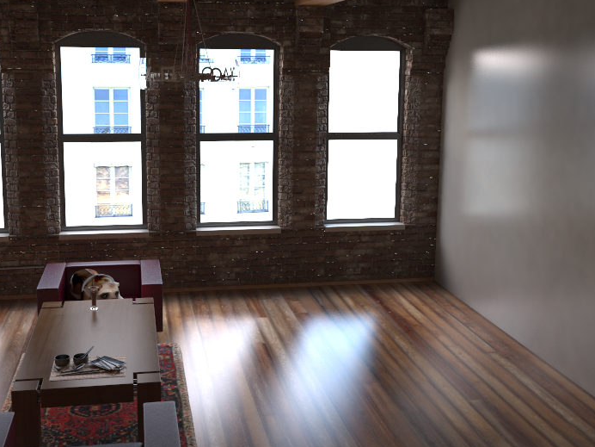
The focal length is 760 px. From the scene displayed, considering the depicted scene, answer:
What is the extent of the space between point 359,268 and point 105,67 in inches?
143

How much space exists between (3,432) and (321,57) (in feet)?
17.8

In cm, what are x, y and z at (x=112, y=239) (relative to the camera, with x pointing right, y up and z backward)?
(-201, -17, -821)

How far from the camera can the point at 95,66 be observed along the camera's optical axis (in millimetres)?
7986

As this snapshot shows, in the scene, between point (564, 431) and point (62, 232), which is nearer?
point (564, 431)

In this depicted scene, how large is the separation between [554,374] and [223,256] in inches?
145

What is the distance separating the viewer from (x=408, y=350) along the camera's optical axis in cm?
691

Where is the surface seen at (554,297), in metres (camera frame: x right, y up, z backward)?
(2.17, -0.62, -6.56)

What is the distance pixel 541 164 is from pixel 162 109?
387cm

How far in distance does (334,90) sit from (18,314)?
415 cm

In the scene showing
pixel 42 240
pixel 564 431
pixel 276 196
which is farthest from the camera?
pixel 276 196

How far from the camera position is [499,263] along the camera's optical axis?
7.51 meters

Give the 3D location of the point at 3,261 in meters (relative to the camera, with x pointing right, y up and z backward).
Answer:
(-3.12, -0.40, -8.02)

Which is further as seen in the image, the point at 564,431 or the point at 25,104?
the point at 25,104

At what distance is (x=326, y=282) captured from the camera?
8844 mm

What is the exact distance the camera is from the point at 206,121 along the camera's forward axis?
8357 millimetres

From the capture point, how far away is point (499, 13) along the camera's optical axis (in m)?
7.28

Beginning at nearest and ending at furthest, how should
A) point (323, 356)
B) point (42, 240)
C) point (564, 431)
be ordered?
1. point (564, 431)
2. point (323, 356)
3. point (42, 240)

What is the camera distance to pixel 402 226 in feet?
29.2

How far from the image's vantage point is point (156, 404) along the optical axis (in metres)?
4.39

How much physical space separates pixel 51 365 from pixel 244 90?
4.27 meters

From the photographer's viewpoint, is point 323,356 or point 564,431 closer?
point 564,431

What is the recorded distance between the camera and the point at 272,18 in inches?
317
